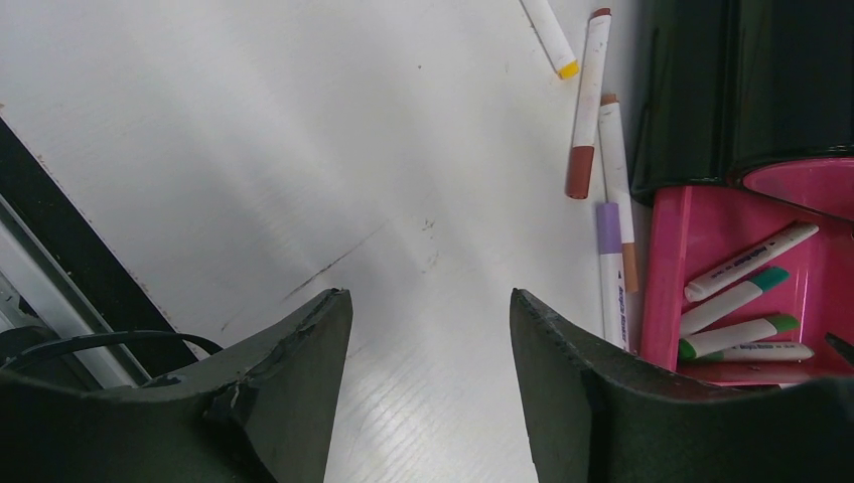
In which direction and by how much should the end effector translate sideways to align with the white marker @ (748, 261)? Measure in centimeters.
=> 21.0 right
how much further forward from fingertips to the purple-capped marker @ (606, 210)
Measure in centimeters. Just the number.
=> 10.4
In which direction and by how much should the end effector translate sideways to align with the purple-capped marker @ (606, 210)? Measure in centimeters.
=> 10.6 right
So how far away from us is the white marker @ (748, 261) in this picture? Measure in centimeters. Just the number.
=> 28.6
